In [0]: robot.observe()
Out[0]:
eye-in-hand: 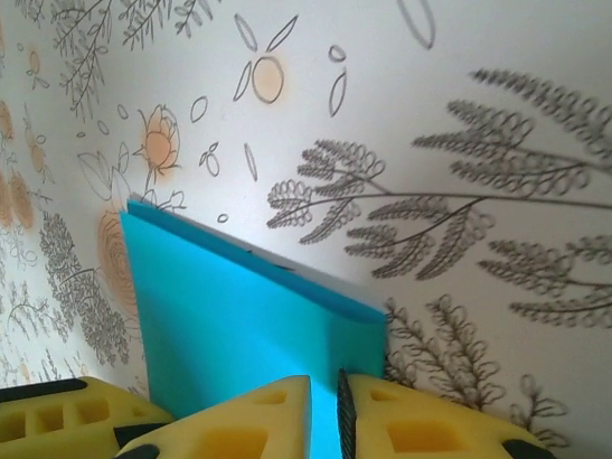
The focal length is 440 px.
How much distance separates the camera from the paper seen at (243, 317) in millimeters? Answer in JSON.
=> {"result_mm": 112}
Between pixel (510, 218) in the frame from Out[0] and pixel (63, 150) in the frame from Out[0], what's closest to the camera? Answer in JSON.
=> {"result": "pixel (510, 218) in the frame from Out[0]"}
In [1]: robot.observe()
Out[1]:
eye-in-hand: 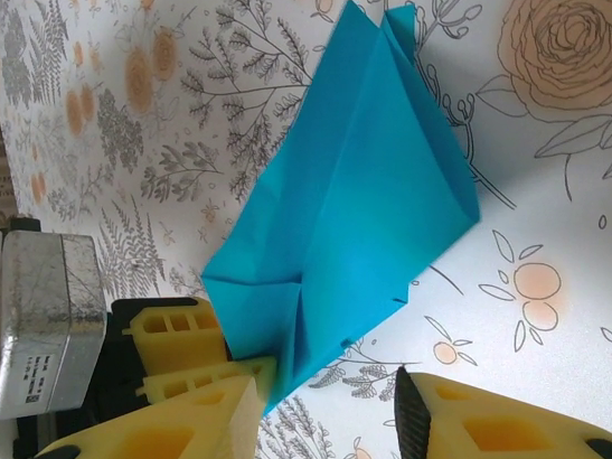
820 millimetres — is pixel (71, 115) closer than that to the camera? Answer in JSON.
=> {"result": true}
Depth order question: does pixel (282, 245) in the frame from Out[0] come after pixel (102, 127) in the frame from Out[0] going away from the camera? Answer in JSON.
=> {"result": false}
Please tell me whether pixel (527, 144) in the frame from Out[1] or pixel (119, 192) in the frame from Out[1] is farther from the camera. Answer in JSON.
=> {"result": "pixel (119, 192) in the frame from Out[1]"}
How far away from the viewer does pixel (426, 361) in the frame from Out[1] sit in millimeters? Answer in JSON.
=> {"result_mm": 155}
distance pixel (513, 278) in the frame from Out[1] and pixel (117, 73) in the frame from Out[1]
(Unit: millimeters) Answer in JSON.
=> {"result_mm": 298}
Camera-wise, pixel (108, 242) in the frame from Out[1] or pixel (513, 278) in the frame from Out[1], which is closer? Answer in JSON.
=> {"result": "pixel (513, 278) in the frame from Out[1]"}
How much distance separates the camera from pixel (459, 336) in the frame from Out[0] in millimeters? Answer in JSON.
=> {"result_mm": 74}
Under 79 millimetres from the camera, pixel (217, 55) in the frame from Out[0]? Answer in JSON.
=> {"result": false}
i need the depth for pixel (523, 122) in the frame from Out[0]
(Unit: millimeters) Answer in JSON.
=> {"result_mm": 59}
